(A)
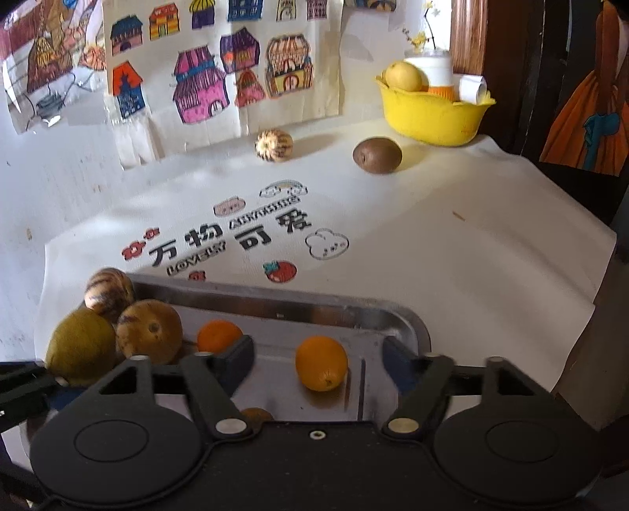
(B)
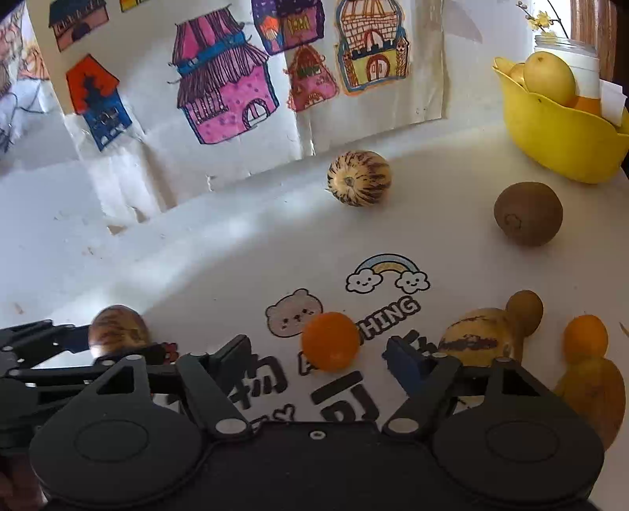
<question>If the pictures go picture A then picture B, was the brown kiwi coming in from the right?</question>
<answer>no</answer>
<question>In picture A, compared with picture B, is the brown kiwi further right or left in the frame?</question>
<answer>left</answer>
